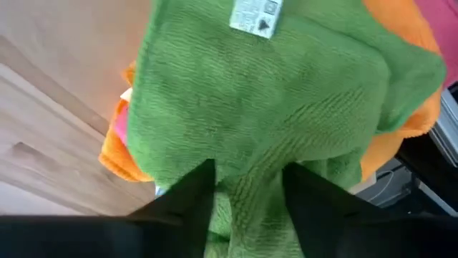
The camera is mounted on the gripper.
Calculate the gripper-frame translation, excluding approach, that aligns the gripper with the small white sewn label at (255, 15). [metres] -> right by 0.002 m, then up by 0.070 m
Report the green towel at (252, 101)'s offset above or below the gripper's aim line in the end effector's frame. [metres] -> up by 0.030 m
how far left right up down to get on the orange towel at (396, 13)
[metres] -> right by 0.085 m, then up by 0.073 m
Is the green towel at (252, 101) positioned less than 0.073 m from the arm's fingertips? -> yes
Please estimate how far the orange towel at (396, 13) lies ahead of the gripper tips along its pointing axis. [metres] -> 0.050 m
